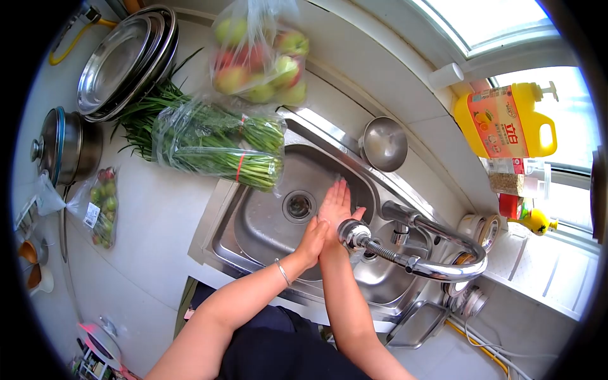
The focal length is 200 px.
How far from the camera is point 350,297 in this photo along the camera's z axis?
1.106ft

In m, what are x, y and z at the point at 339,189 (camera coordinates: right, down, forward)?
(0.073, -0.014, 0.473)

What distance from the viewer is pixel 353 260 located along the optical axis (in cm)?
51.7

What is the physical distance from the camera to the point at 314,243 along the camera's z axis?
372mm

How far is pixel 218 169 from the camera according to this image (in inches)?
12.87

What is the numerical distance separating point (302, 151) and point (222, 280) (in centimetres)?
41.9

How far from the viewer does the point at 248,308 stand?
283 millimetres

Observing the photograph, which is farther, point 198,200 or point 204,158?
point 198,200

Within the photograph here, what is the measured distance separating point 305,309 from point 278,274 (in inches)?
9.16

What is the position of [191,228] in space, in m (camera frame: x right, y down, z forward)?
(-0.272, 0.077, 0.385)

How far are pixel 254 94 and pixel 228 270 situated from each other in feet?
1.280

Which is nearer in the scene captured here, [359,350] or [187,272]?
[359,350]

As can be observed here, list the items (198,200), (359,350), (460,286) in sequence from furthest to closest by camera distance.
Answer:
(460,286) → (198,200) → (359,350)

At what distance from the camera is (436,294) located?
64.5cm

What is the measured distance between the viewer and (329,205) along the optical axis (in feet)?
1.453

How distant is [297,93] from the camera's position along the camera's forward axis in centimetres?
34.2

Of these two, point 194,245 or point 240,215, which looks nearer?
point 194,245

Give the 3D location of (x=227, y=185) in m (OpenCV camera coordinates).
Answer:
(-0.176, -0.019, 0.391)

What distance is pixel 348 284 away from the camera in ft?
1.150

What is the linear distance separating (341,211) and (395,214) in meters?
0.148

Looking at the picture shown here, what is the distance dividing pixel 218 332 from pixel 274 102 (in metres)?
0.426

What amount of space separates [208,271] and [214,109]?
363 millimetres

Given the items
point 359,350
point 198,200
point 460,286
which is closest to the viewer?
point 359,350
